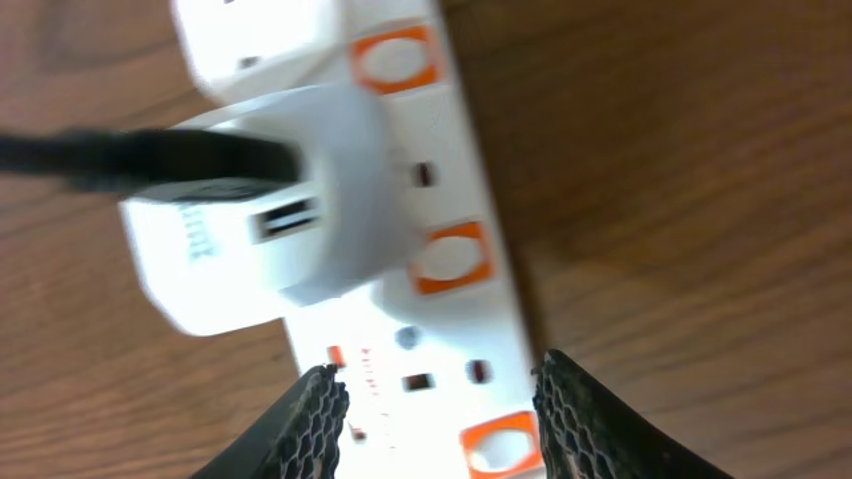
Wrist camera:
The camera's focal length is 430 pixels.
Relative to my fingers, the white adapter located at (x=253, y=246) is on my left.
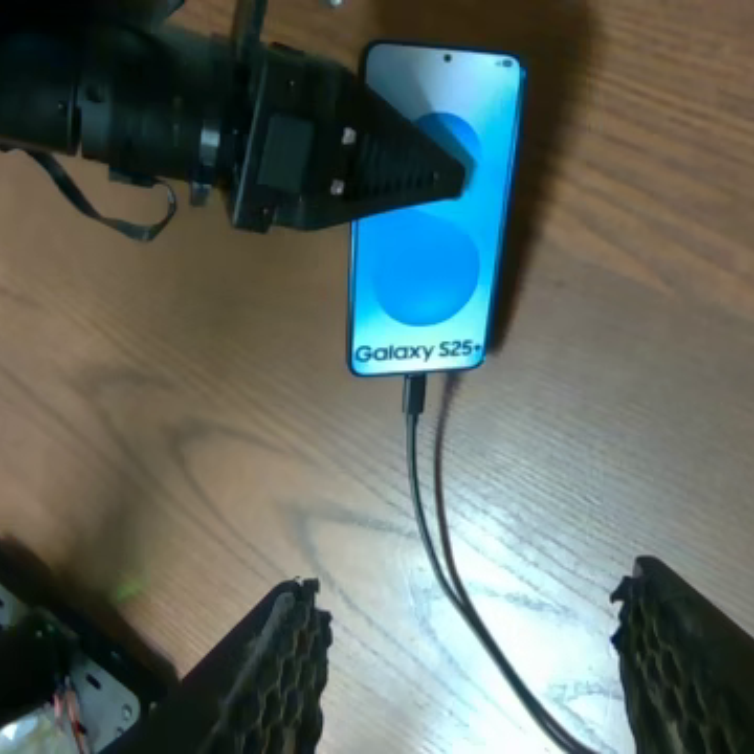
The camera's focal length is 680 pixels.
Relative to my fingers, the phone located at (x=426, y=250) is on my left.
